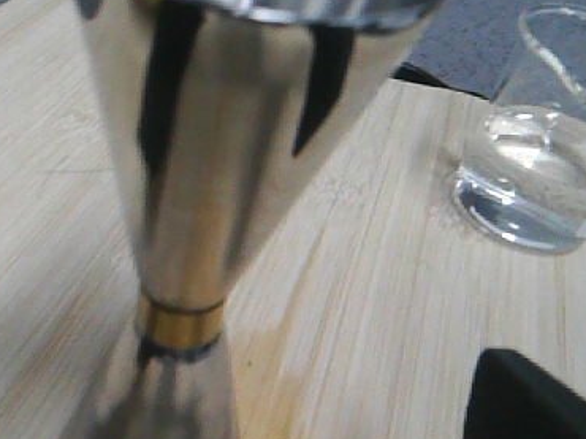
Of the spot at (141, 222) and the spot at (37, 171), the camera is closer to the spot at (141, 222).
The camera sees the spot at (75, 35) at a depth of 0.29 m.
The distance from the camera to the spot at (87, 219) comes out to 0.22 m.
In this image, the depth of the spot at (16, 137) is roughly 0.24 m.
